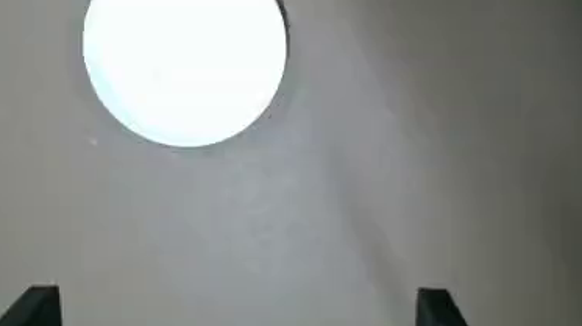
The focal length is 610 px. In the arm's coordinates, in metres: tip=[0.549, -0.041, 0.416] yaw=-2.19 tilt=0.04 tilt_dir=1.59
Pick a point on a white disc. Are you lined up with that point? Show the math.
White disc: pixel (184, 42)
Going straight down, the gripper lands at: (287, 88)
Error right in the image ≈ -0.095 m
Error up in the image ≈ 0.044 m
Image right, in the arm's axes = (cos(yaw), sin(yaw)) = (cos(-2.19), sin(-2.19)) = (-0.580, -0.814)
Image up, in the arm's axes = (-sin(yaw), cos(yaw)) = (0.814, -0.580)
Move = error right × image right + error up × image up = -0.095 × (-0.580, -0.814) + 0.044 × (0.814, -0.580) = (0.091, 0.052) m
New position = tip + move = (0.549, -0.041) + (0.091, 0.052) = (0.640, 0.011) m
Length of the move = √(0.091² + 0.052²) = 0.105 m
Lined up (within 0.02 m)? 0.105 ≥ 0.02, so no
